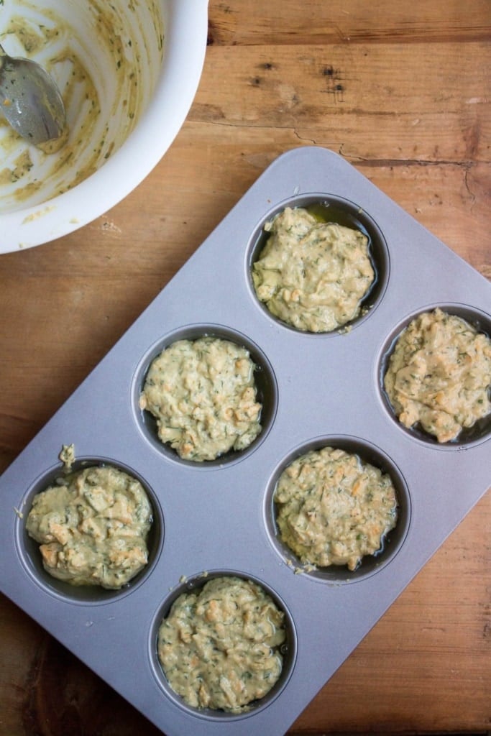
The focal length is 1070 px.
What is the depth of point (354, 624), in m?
0.53
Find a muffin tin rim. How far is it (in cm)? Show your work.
Location: (196, 585)
Opposite edges: (175, 586), (267, 706)
Span in the image = √((267 - 175)² + (706 - 586)²) = 151 px
Physical span ≈ 7.5 cm
Depth = focal length · physical span / span in the image = 1070 · 7.5 / 151 = 53.1 cm
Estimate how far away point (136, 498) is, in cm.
53.6
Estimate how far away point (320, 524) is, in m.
0.54
